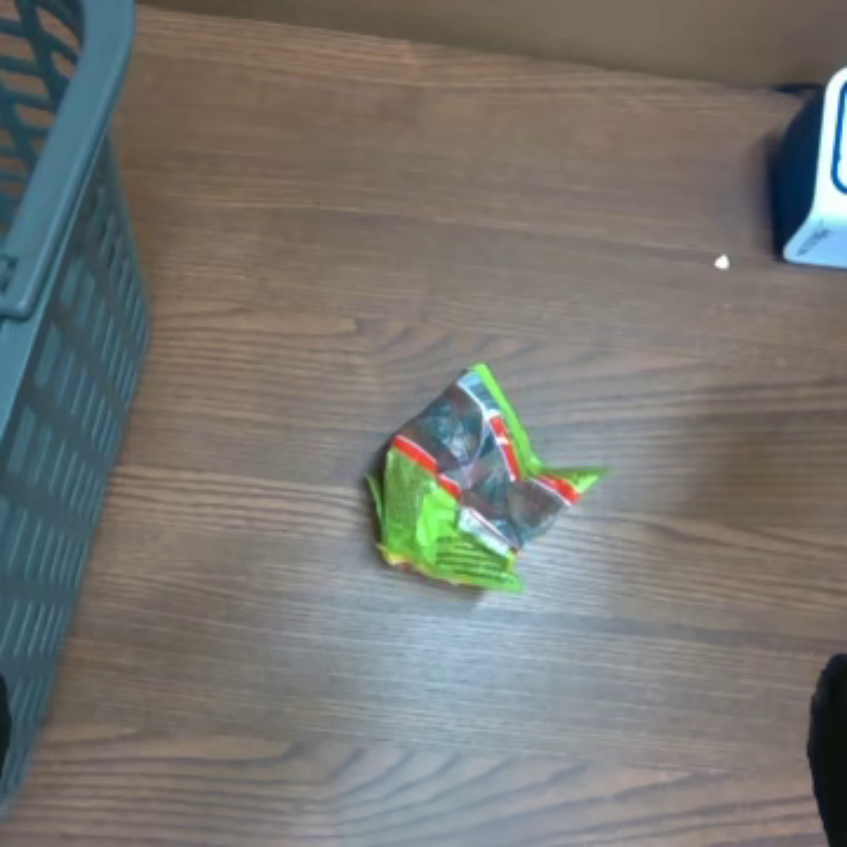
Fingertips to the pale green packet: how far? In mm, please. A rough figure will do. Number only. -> 390
